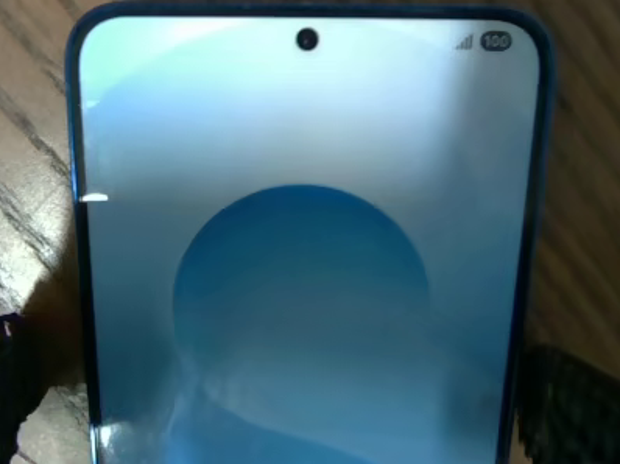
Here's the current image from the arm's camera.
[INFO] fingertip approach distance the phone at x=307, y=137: 0.9 centimetres.
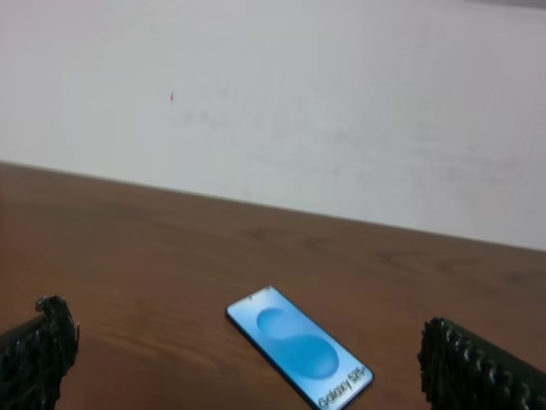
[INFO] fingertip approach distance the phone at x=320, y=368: 18.5 centimetres.
